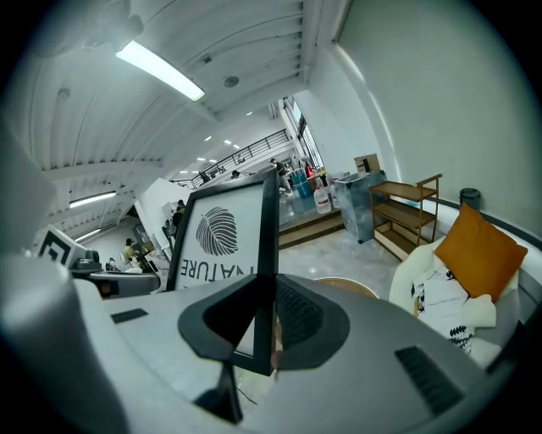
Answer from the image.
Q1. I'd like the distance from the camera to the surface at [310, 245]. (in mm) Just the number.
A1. 1912

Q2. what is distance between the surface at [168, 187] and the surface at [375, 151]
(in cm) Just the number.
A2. 651.3

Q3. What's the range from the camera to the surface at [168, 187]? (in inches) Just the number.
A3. 180.6

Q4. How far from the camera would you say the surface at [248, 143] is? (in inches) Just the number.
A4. 266.6

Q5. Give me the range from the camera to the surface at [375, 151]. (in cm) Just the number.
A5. 117.5

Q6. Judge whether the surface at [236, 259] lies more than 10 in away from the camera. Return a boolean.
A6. False

